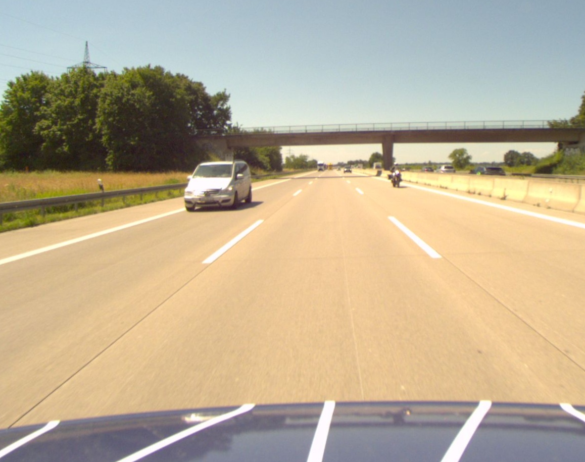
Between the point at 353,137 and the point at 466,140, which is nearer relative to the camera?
the point at 466,140

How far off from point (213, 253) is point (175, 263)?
96 centimetres

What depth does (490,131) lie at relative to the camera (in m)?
58.0

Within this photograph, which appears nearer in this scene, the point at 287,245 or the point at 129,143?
the point at 287,245

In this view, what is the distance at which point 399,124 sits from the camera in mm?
61644

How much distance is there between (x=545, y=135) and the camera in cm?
5769

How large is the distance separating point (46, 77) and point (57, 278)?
250 ft

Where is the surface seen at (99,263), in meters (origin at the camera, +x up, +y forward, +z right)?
(-0.54, 8.90, -3.49)

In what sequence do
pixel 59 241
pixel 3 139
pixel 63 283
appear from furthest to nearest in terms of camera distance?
1. pixel 3 139
2. pixel 59 241
3. pixel 63 283

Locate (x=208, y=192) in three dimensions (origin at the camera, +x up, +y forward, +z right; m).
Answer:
(1.51, 17.28, -3.05)

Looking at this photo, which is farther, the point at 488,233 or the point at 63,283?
the point at 488,233

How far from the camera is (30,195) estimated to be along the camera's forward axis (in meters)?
22.2

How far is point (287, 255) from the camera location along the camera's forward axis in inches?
342

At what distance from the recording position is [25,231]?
14.2m

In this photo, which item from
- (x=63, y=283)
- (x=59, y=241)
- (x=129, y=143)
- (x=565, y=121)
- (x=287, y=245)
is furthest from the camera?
(x=565, y=121)

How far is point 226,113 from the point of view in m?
78.6

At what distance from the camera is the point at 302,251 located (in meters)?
9.14

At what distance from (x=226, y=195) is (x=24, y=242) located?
22.3ft

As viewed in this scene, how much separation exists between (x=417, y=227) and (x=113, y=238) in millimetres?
7692

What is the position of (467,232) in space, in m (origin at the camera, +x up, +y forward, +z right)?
(-0.01, 10.57, 4.13)

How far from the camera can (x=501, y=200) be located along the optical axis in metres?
17.7

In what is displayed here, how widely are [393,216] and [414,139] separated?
172ft

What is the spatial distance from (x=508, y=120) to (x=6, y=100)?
72.6m
